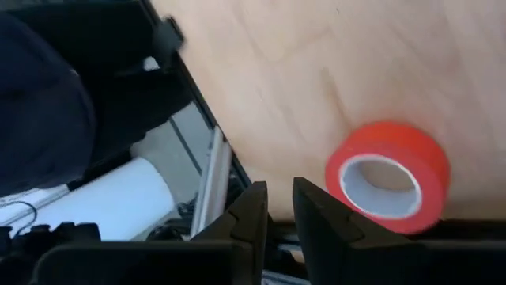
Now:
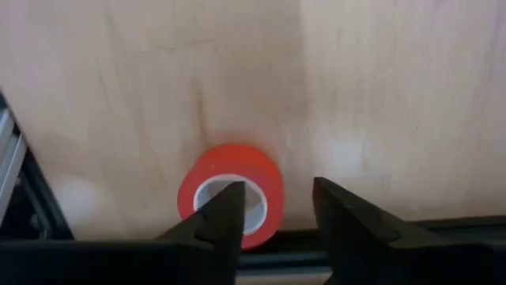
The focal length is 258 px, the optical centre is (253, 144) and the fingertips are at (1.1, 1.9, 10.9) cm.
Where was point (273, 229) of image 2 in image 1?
[432, 215]
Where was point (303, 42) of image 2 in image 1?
out of view
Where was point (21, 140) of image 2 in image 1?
[228, 145]
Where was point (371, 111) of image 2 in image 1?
out of view
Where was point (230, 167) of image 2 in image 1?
[370, 146]
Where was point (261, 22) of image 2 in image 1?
out of view
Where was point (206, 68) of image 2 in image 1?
[330, 57]
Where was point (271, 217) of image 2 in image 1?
[426, 200]
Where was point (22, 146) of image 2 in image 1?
[229, 149]
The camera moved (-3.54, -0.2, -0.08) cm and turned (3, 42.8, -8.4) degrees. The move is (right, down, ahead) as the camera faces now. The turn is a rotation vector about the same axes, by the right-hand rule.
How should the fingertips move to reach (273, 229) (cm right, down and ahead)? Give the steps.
Match in image 1: (432, 215)
Lens distortion: small
Without the rotation = (432, 215) rotated by (-3, -42.8, 8.4) degrees = (207, 226)
Shift in x = 207 - 273 = -66 px
Pixels from centre = 207 - 253 = -46 px
Depth = (focal length * move right - pixels from centre * move ahead) / shift = (258 * (-3.54) - (-46) * (-0.08)) / (-66) = (-913.32 - 3.68) / (-66) = -917 / (-66) = 13.9 cm
Right of the camera = (x - centre x) * depth / focal length = (273 - 253) * 13.9 / 258 = 1.1 cm
Down from the camera = (y - centre y) * depth / focal length = (229 - 144) * 13.9 / 258 = 4.6 cm
From the fingertips = (right, down, depth) - fingertips = (1.1, 4.6, 13.9) - (1.1, 1.9, 10.9) = (0.0, 2.7, 3.0) cm
Is that point where the fingertips would close? no
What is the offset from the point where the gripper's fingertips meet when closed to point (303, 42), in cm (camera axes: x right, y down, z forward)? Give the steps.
Match in image 1: out of view, so can't triangulate
Depth: about 13.3 cm
Right of the camera = (x - centre x) * depth / focal length = (303 - 253) * 13.3 / 258 = 2.6 cm
Down from the camera = (y - centre y) * depth / focal length = (42 - 144) * 13.3 / 258 = -5.3 cm
From the fingertips = (right, down, depth) - fingertips = (2.6, -5.3, 13.3) - (1.1, 1.9, 10.9) = (1.5, -7.2, 2.4) cm
Is that point where the fingertips would close? no
